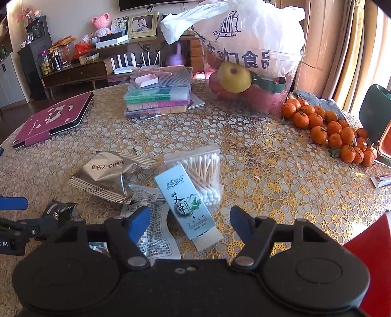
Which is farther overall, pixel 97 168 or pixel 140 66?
pixel 140 66

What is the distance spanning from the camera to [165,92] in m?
0.330

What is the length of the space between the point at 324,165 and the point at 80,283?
0.339m

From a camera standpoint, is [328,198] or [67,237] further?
[328,198]

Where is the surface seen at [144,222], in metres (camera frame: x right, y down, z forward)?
(-0.031, 0.038, 0.115)

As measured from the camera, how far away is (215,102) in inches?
15.13

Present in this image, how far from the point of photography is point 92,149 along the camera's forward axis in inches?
11.62

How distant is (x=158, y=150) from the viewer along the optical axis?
287 millimetres

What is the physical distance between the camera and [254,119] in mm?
339

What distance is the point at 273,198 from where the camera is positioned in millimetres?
219

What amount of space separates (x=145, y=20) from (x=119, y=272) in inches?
78.56

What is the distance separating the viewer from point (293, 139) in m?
0.297

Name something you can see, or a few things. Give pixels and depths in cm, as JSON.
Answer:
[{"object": "maroon tablet case", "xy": [54, 120], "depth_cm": 35.4}, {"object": "pale blue box", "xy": [188, 202], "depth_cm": 16.7}, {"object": "printed foil sachet", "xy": [154, 234], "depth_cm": 17.8}, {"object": "crumpled silver packet", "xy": [110, 178], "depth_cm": 20.1}, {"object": "fruit bag", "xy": [251, 49], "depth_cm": 23.6}]

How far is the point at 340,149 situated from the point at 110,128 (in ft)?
1.493

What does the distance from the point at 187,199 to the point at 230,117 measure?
0.231m

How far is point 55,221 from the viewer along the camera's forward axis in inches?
6.57

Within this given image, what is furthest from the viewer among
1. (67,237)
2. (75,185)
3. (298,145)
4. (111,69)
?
(111,69)

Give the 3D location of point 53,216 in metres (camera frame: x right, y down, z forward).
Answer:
(-0.170, 0.062, 0.170)
